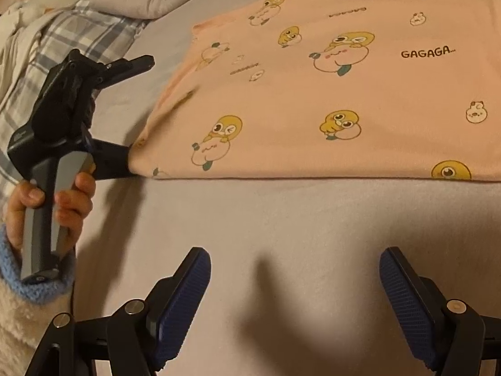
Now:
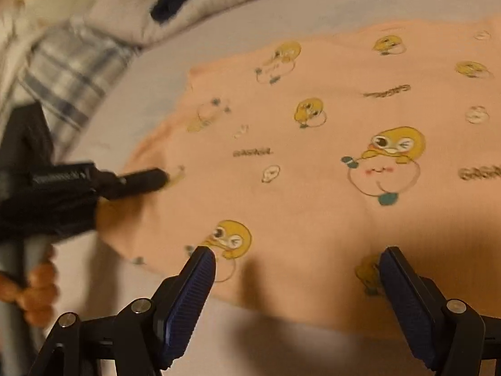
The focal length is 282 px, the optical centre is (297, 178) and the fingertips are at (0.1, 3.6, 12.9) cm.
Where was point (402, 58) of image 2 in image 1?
out of view
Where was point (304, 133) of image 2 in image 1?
[285, 49]
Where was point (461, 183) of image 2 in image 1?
[402, 59]
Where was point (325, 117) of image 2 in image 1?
[301, 37]
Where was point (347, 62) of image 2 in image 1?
[321, 1]
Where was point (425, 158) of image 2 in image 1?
[375, 48]
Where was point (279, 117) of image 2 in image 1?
[266, 44]
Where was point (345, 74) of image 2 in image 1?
[319, 9]
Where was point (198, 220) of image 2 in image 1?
[202, 121]
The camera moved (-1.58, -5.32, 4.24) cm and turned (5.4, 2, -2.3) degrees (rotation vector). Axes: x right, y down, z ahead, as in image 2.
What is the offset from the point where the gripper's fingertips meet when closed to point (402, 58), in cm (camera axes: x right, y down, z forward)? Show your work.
In image 1: out of view, so can't triangulate
Estimated depth ≈ 16.8 cm
Right of the camera ≈ 7.1 cm
Down from the camera ≈ -8.1 cm
From the fingertips = (right, down, depth) - fingertips = (7.1, -8.1, 16.8) - (0.1, 3.6, 12.9) = (7.0, -11.7, 3.9) cm
Is that point where the fingertips would close? no
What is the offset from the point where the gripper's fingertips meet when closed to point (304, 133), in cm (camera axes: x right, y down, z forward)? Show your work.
In image 1: (285, 49)
Lens distortion: too large to triangulate
Estimated depth ≈ 16.7 cm
Right of the camera = (x - centre x) · depth / focal length = (304 - 297) · 16.7 / 282 = 0.4 cm
Down from the camera = (y - centre y) · depth / focal length = (133 - 178) · 16.7 / 282 = -2.7 cm
From the fingertips = (right, down, depth) - fingertips = (0.4, -2.7, 16.7) - (0.1, 3.6, 12.9) = (0.3, -6.3, 3.8) cm
Is that point where the fingertips would close? no
